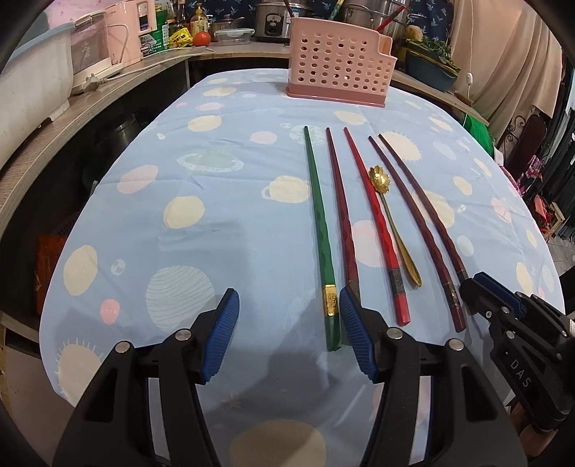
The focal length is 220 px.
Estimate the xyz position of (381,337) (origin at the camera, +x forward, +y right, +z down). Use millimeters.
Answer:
(75, 37, 41)

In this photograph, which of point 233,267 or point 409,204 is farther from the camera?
point 409,204

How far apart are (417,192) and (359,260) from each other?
114 millimetres

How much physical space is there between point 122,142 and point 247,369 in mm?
570

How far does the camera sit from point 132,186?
176mm

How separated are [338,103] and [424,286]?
31.1 centimetres

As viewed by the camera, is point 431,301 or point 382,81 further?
point 382,81

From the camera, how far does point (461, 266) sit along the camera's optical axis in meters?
0.146

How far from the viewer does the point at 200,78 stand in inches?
23.86

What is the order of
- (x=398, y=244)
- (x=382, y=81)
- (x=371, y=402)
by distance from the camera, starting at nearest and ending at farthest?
1. (x=371, y=402)
2. (x=398, y=244)
3. (x=382, y=81)

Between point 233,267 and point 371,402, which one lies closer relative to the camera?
point 371,402

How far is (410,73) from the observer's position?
59.9 centimetres

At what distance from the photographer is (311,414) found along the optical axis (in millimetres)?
89

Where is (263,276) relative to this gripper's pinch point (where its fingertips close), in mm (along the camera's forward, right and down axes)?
(6, -15, -7)

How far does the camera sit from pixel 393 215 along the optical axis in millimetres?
176

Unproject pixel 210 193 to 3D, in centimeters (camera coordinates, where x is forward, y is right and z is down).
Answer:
(17.5, -6.5, -3.3)

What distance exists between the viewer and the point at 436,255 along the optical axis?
15.0 centimetres

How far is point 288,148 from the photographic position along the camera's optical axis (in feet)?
0.723

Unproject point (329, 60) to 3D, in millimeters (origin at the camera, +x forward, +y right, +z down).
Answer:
(268, 65, -274)

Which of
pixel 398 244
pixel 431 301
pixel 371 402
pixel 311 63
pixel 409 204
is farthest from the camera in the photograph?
pixel 311 63

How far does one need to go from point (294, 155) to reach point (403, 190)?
0.380 ft

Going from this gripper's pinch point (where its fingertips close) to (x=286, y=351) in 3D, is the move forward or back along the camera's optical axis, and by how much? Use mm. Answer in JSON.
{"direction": "back", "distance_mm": 20}

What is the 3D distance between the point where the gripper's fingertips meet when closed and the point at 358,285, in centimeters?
4.6

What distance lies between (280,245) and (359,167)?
122 mm

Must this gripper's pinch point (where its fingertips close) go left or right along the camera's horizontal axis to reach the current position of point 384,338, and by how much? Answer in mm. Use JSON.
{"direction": "right", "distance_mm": 38}

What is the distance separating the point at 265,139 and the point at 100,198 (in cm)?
19.2

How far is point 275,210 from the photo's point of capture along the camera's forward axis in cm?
16.9
